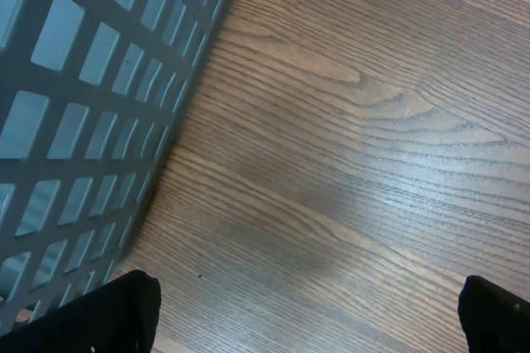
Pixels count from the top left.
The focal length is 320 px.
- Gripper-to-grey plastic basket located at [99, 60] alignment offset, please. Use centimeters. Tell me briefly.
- The offset is 9.0 centimetres left and 5.7 centimetres up.
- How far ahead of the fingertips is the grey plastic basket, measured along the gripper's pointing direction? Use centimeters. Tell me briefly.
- 7.6 centimetres forward.
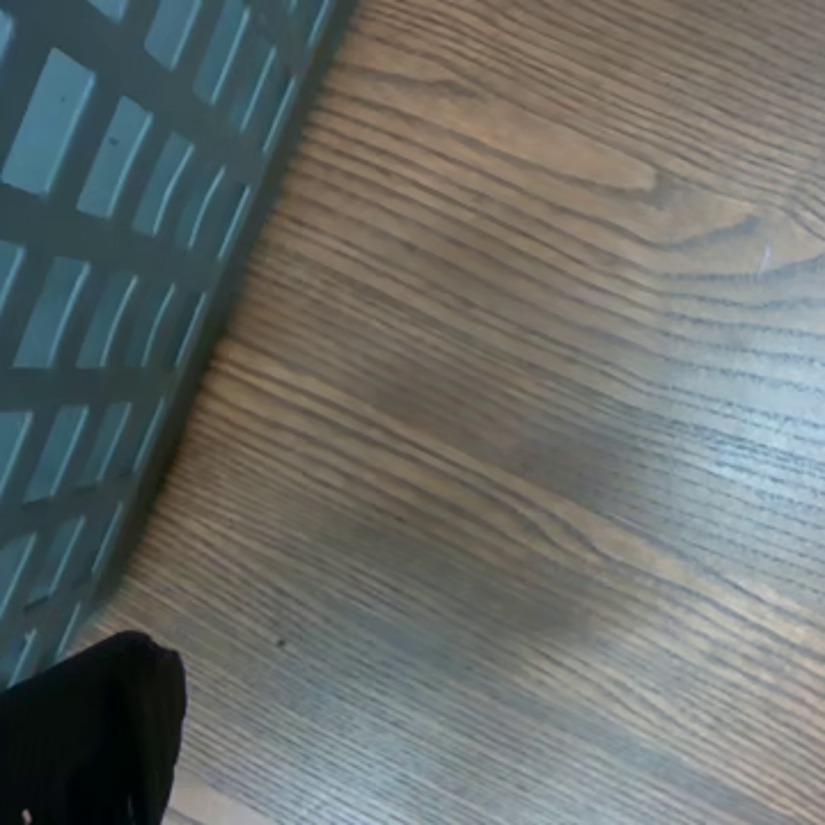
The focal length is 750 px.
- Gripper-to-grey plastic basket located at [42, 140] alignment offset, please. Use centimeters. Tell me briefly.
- The offset is 8.9 centimetres left and 5.8 centimetres up.
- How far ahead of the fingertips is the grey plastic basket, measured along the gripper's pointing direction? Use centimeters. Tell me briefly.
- 7.5 centimetres forward.
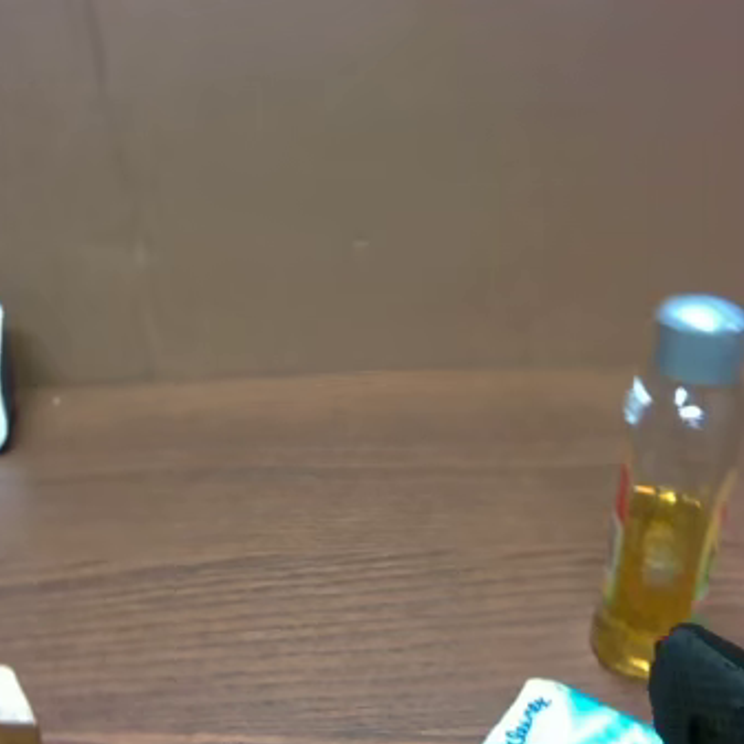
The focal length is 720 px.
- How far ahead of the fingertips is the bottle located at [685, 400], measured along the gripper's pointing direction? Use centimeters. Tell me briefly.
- 17.1 centimetres forward.
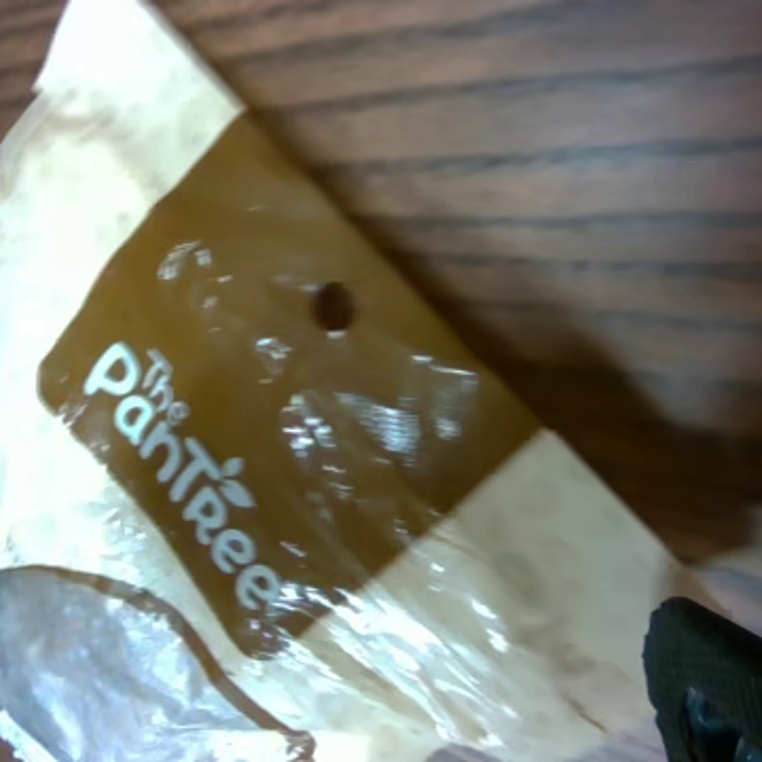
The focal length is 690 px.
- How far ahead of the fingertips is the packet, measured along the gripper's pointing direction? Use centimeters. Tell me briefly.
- 2.7 centimetres forward.
